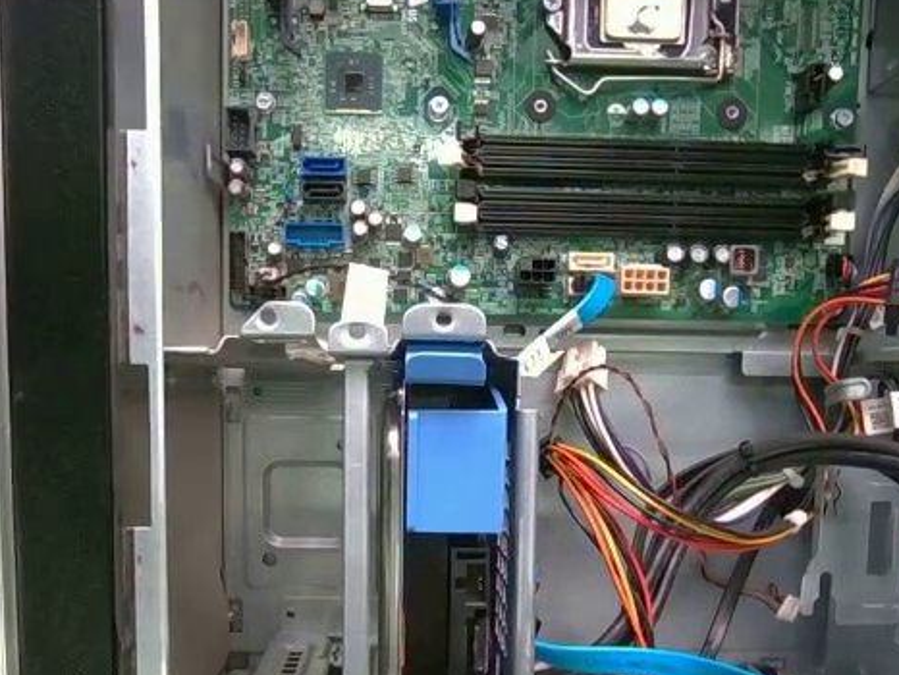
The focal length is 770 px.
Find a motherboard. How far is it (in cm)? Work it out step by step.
Position in the image: (498, 139)
Edge pixels: (225, 143), (855, 150)
Span in pixels = √((855 − 225)² + (150 − 143)²) = 630 px
Real span ≈ 23.9 cm
Distance = focal length × real span / span in pixels = 770 × 23.9 / 630 = 29.2 cm
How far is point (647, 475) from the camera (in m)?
0.287
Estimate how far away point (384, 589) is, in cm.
17.2
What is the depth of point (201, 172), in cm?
26.8
